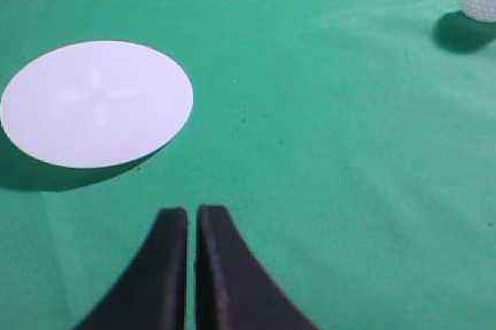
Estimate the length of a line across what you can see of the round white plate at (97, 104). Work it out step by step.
Physical size ≈ 12.1 cm
Edges: (0, 105), (192, 105)
Size in pixels = 192 - 0 = 192 px
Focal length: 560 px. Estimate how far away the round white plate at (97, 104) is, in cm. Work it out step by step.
Distance = focal length × physical size / size in pixels = 560 × 12.1 / 192 = 35.3 cm
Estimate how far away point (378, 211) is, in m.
0.268
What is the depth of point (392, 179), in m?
0.281
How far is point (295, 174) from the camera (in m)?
0.292
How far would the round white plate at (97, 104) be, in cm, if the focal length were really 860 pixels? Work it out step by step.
Distance = focal length × physical size / size in pixels = 860 × 12.1 / 192 = 54.2 cm
